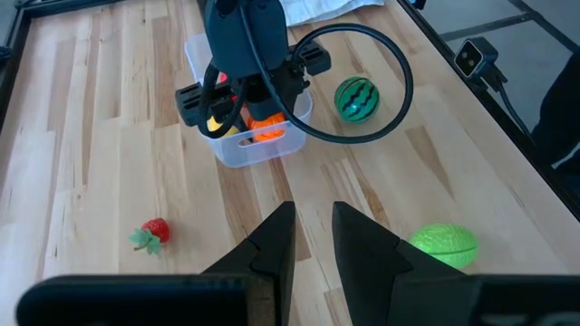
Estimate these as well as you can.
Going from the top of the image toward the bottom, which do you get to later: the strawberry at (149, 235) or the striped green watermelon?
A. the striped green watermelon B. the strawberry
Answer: B. the strawberry
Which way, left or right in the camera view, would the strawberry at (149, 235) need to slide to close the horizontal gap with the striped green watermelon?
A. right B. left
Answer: A. right
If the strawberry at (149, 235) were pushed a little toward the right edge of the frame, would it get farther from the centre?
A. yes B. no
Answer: B. no
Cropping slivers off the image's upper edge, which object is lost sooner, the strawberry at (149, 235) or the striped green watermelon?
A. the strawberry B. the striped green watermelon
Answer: B. the striped green watermelon
